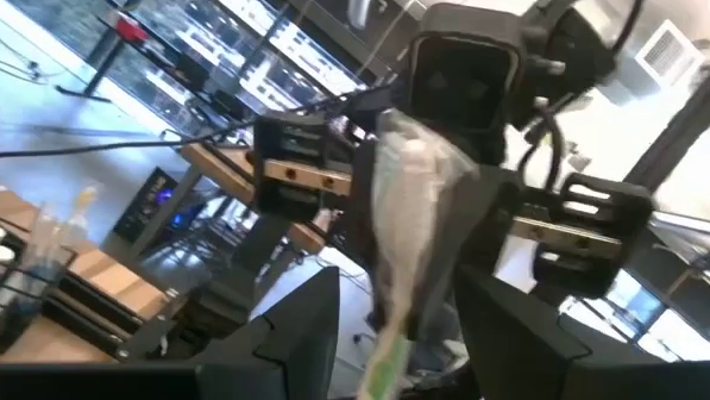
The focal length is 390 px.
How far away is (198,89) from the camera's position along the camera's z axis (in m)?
3.90

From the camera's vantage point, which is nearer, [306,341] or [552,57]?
[306,341]

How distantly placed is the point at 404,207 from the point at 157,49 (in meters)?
4.48

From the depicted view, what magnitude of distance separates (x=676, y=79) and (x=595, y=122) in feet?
4.07

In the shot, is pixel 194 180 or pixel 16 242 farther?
pixel 194 180

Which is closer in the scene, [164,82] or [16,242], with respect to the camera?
[16,242]

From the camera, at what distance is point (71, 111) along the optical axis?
133.67 inches

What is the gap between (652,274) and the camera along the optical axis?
4179 mm

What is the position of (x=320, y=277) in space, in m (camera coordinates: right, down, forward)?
(-0.008, 0.019, 0.095)

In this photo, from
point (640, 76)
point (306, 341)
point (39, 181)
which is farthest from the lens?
point (640, 76)

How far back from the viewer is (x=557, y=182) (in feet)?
0.60

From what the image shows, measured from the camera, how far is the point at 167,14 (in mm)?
3955

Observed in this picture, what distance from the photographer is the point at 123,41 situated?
3.93 m

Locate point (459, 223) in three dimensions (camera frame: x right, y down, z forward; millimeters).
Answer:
(41, 9, 150)

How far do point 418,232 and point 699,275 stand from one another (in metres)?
5.55

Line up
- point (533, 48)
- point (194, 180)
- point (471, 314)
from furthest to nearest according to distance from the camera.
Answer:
point (194, 180)
point (533, 48)
point (471, 314)

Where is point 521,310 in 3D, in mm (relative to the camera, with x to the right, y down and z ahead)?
(33, 22, 75)

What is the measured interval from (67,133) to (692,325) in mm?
6339

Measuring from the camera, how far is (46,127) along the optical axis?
2.88 meters

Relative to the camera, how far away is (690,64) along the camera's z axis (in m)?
2.34

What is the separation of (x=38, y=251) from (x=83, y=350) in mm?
174

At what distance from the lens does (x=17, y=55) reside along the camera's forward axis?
3586mm

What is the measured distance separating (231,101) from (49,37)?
1950 millimetres
